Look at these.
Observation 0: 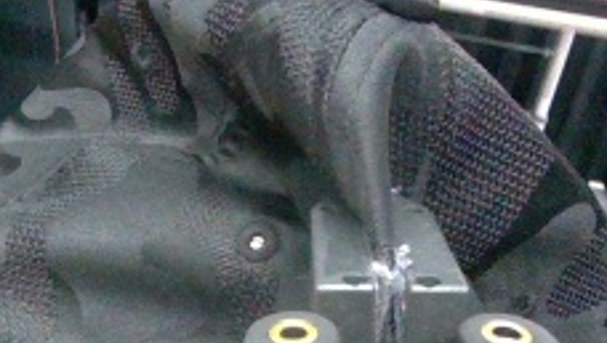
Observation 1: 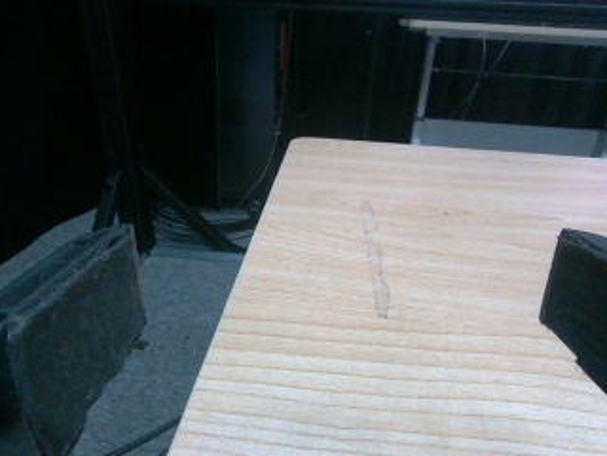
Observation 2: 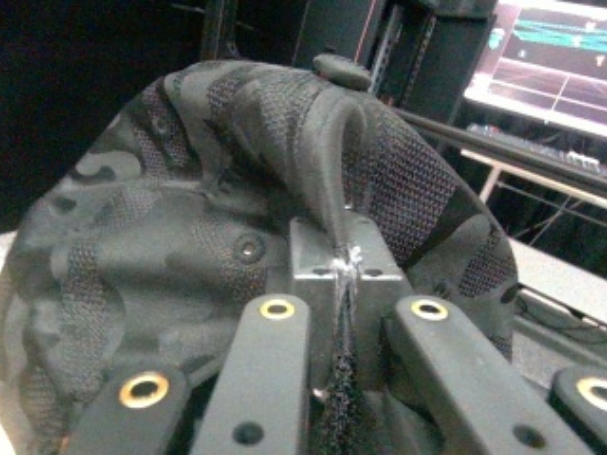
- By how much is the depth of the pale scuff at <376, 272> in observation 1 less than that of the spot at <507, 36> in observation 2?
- 114.8 centimeters.
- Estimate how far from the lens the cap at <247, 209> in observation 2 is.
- 13.6 centimeters.
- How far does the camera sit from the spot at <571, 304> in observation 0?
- 12.8 centimeters.
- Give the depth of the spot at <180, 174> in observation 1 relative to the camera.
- 141.9 centimeters.
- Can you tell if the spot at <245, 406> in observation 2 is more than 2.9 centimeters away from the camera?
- Yes.
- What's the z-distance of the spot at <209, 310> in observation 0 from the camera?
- 11.8 centimeters.
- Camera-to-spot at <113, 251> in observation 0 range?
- 12.3 centimeters.
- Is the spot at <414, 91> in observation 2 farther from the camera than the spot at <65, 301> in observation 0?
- Yes.
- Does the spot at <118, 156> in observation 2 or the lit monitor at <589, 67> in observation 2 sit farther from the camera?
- The lit monitor at <589, 67> in observation 2.
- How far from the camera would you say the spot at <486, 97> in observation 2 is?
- 150.3 centimeters.
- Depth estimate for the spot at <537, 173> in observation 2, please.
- 107.4 centimeters.
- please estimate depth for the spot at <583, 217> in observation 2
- 176.5 centimeters.
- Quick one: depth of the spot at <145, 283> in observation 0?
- 12.1 centimeters.
